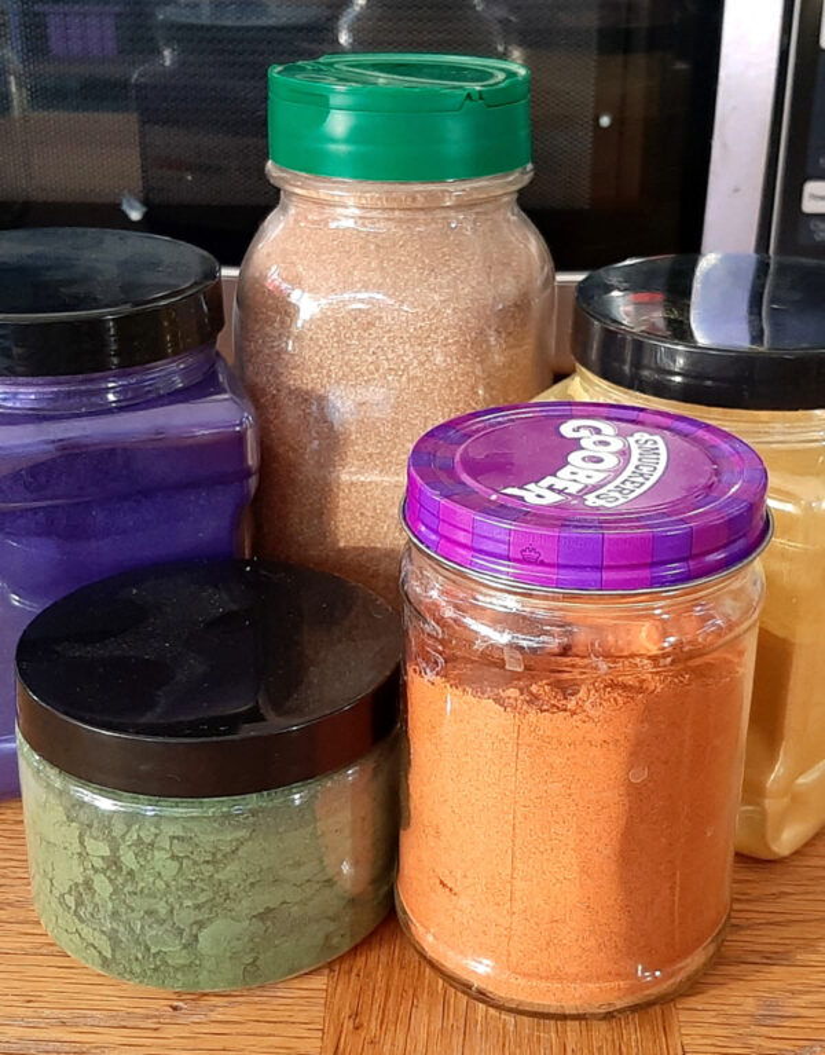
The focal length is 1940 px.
So how far away from us is the black plastic lid at (209,678) in this picture (inches)? Just the number. 17.4
So how far away from us is the plastic jar at (575,700) in this picture (inches)? Just the number. 16.2
So how far away from us is the green plastic lid at (399,117) in this picture (inches)? Just the number. 19.0
So how far away from us is the jar with black lid at (212,772) in this picture (inches)? Just the number. 16.6
So how far away from us is the purple jar lid at (586,497) in this picture (inches)? Just the number. 16.1
So how far away from us is the surface at (571,777) in this picture (inches)? Just the number. 16.4
What's the depth to the jar with green lid at (384,289) (inches)? Just the number. 19.8
If I'm looking through this camera, how far away is the surface at (77,171) (inches)? Just the number. 22.6
